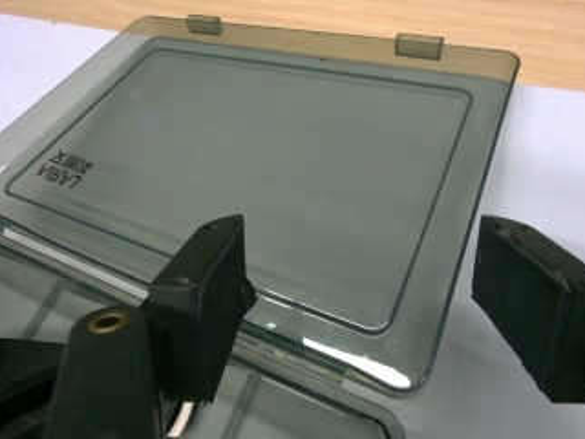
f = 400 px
the spot at pixel (430, 275) distance to camera (m): 0.126
the spot at pixel (33, 30) farther than the spot at pixel (468, 397) by (m): 0.168
the spot at pixel (554, 30) or the spot at pixel (472, 419) nearer camera: spot at pixel (472, 419)
the spot at pixel (74, 405) depth (from camera) (m): 0.052
the spot at pixel (580, 33) camera range (m): 0.183
